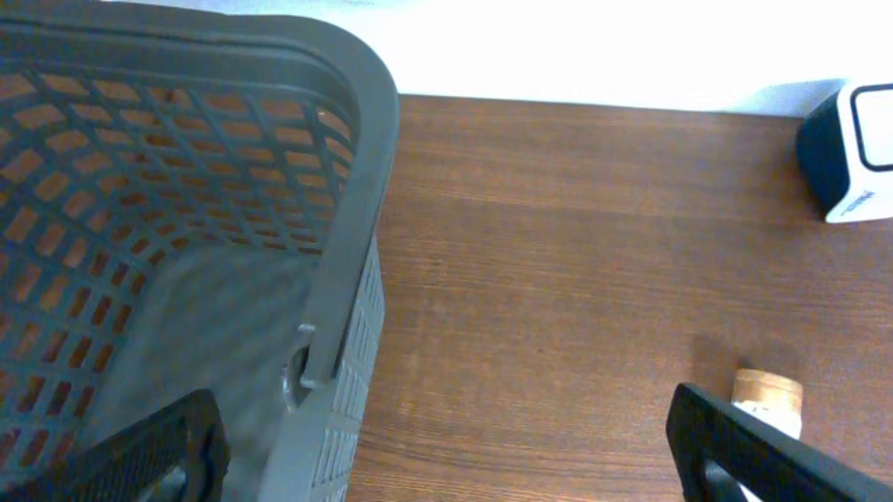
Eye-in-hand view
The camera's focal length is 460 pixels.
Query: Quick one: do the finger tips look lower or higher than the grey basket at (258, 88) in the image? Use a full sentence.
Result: The finger tips are lower in the image.
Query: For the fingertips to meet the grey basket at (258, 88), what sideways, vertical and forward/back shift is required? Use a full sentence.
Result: Relative to the gripper's fingertips, the grey basket at (258, 88) is positioned 10 cm to the left, 4 cm up and 19 cm forward.
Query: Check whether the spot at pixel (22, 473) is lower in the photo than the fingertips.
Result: Yes.
